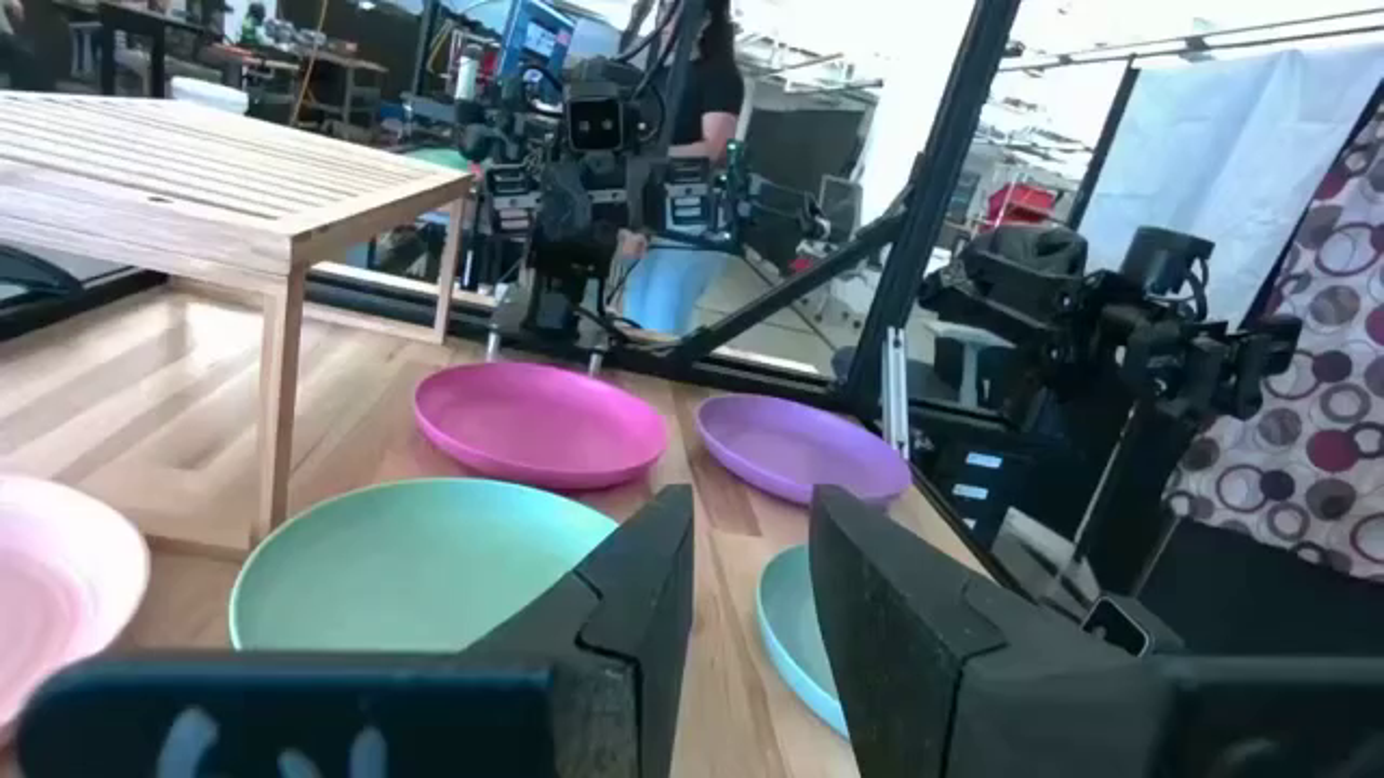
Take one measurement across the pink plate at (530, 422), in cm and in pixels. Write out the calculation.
Real size ≈ 19.1 cm
Edges: (416, 400), (662, 450)
Apparent size = sqrt((662 - 416)^2 + (450 - 400)^2) = 251 px
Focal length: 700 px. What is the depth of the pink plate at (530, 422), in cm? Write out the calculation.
Depth = focal length * real size / apparent size = 700 * 19.1 / 251 = 53.3 cm
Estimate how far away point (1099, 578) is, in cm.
233.6
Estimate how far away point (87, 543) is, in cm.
30.8
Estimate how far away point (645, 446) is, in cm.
56.9
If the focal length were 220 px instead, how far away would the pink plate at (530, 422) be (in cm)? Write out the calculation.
Depth = focal length * real size / apparent size = 220 * 19.1 / 251 = 16.7 cm
